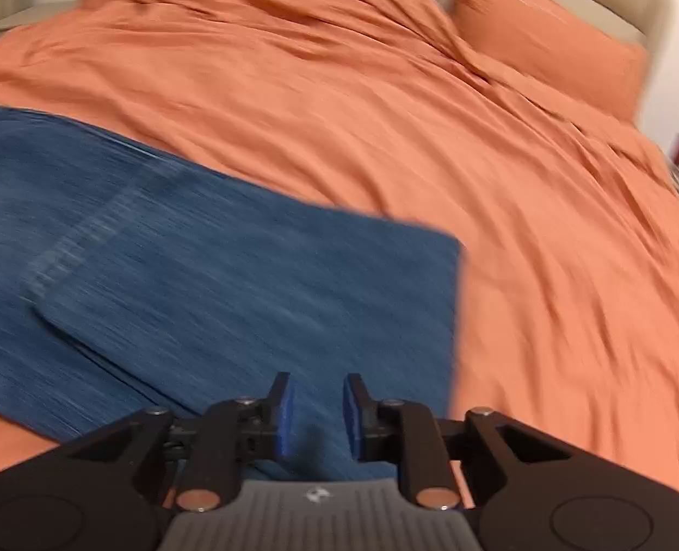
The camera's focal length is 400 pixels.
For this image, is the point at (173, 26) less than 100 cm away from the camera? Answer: yes
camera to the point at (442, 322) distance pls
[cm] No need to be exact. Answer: About 27 cm from the camera.
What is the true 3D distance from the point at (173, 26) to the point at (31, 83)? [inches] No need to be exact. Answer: About 12 in.
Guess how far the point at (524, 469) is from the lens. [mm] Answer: About 61 mm.
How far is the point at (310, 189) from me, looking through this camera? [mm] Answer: The camera is 342 mm from the point at (310, 189).
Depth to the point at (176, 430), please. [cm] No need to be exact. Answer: 8 cm, roughly.
